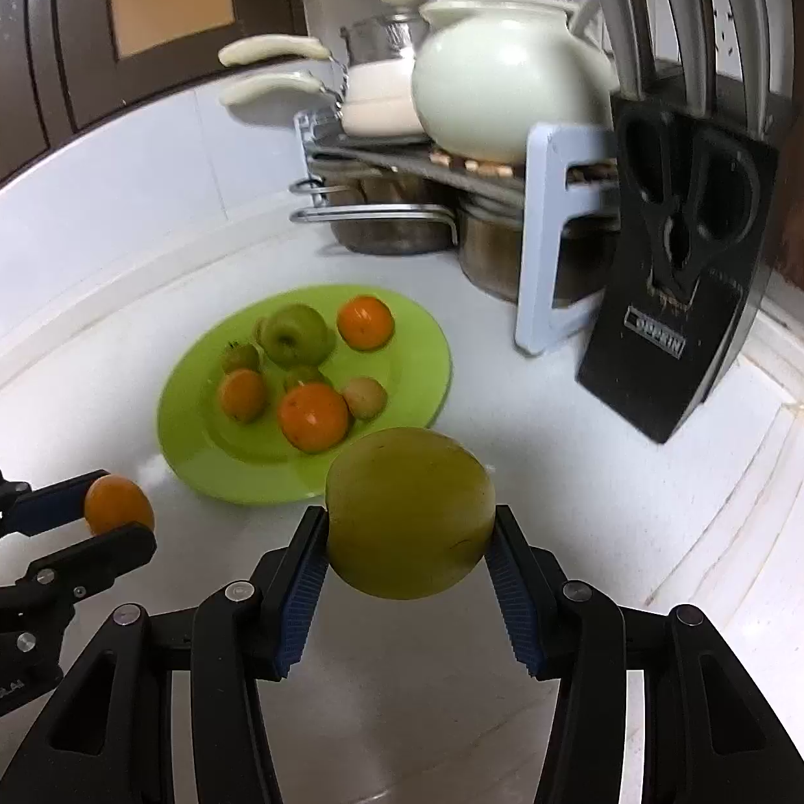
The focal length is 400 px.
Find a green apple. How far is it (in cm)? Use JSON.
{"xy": [295, 333], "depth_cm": 26.9}
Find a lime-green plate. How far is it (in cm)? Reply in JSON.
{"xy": [237, 462], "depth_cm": 23.4}
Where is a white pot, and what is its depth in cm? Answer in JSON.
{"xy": [468, 87], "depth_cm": 19.1}
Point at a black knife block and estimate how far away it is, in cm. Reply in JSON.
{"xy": [655, 354], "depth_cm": 20.4}
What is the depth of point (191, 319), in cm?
38.4
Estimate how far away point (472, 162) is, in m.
0.241
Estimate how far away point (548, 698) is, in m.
0.139
